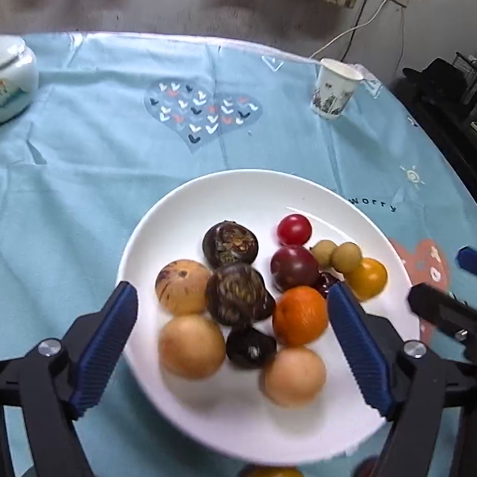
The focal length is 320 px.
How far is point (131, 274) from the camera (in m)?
0.213
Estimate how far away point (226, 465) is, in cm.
16.0
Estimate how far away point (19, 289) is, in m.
0.203
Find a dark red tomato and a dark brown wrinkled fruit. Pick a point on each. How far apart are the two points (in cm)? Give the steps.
Dark red tomato: at (292, 229), depth ≈ 27.3 cm
Dark brown wrinkled fruit: at (226, 243), depth ≈ 24.5 cm
Offset in the image plane ≈ 5.8 cm
Depth offset = 27.3 - 24.5 = 2.8 cm
Total distance = √(offset in the image plane² + depth offset²) = √(5.8² + 2.8²) = 6.4 cm
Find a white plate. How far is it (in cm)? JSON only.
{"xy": [224, 410], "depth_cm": 18.3}
